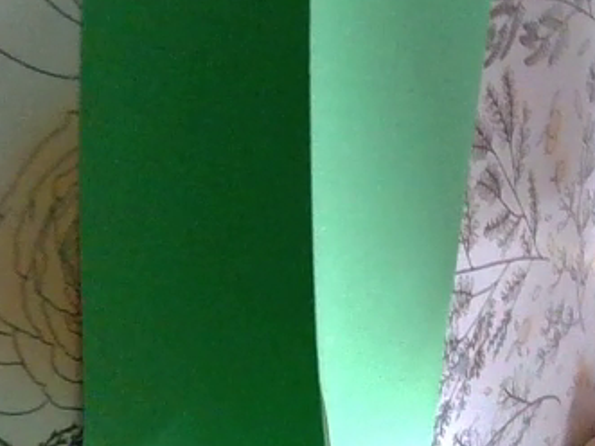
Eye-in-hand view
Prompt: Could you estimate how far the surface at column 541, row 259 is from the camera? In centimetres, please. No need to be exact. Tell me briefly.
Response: Around 23 centimeters.

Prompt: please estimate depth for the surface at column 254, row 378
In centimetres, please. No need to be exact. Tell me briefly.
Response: 9 centimeters or so.

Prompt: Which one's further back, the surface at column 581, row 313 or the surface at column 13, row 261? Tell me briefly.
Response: My answer is the surface at column 581, row 313.

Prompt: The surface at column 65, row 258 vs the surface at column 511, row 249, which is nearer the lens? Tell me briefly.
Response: The surface at column 65, row 258 is closer to the camera.

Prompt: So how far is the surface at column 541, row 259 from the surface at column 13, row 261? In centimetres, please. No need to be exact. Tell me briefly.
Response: Best guess: 19 centimeters.

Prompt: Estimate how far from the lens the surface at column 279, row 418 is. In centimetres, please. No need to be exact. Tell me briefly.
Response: The camera is 9 centimeters from the surface at column 279, row 418.

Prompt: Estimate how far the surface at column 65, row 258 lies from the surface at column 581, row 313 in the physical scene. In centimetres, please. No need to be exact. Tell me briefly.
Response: About 25 centimeters apart.

